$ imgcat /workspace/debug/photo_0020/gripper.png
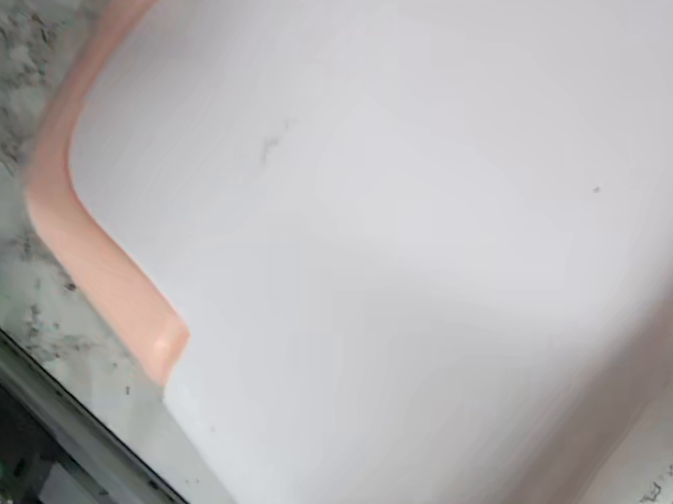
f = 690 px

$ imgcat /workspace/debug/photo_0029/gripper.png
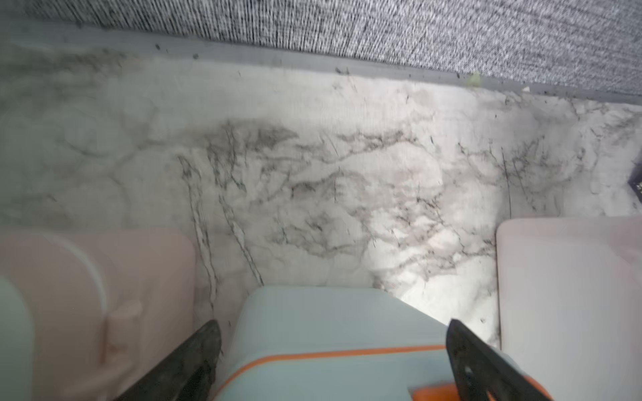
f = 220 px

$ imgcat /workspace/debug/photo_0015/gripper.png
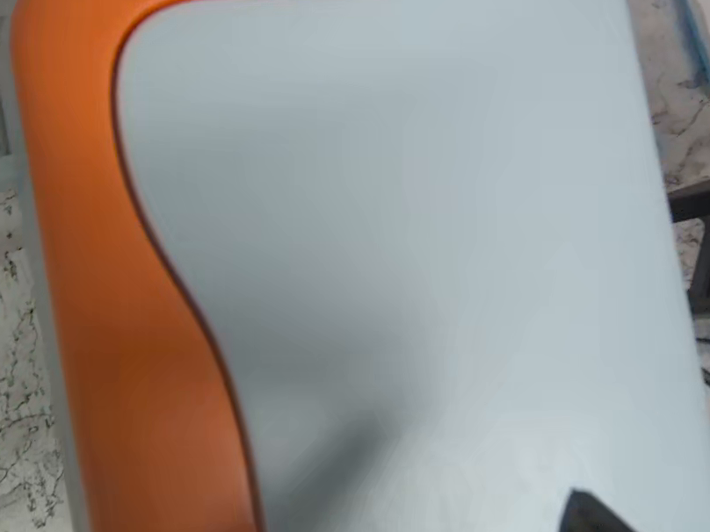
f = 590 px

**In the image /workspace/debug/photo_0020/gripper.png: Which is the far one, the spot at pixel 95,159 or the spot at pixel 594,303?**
The spot at pixel 95,159 is the more distant one.

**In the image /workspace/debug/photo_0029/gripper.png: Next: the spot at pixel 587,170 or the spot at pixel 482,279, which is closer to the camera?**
Pretty sure it's the spot at pixel 482,279.

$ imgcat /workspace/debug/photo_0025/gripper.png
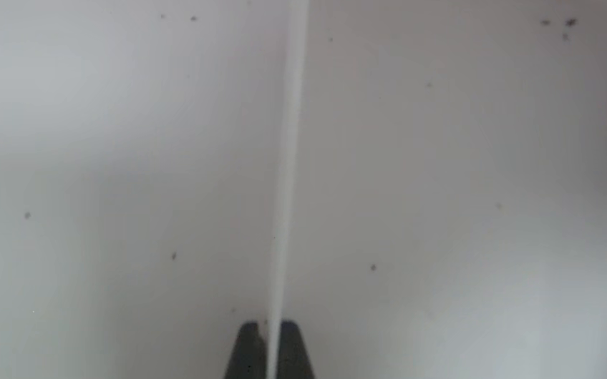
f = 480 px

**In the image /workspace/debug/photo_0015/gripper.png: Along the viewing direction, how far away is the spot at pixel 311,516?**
That's 12.2 centimetres.

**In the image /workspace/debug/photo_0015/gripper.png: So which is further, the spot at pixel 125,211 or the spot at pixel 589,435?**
The spot at pixel 589,435 is further away.

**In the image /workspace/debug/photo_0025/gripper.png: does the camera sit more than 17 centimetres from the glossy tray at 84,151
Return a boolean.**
false

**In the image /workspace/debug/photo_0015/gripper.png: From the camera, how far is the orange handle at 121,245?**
I'd say 10.3 centimetres.

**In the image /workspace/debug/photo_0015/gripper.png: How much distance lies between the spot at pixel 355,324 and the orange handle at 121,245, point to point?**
Estimated: 4.8 centimetres.

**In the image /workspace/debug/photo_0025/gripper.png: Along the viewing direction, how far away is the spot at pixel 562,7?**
Roughly 9.7 centimetres from the viewpoint.

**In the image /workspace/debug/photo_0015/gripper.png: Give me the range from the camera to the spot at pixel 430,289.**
12.9 centimetres, roughly.

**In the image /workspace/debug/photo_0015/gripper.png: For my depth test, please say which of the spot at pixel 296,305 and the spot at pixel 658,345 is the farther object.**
Farther: the spot at pixel 658,345

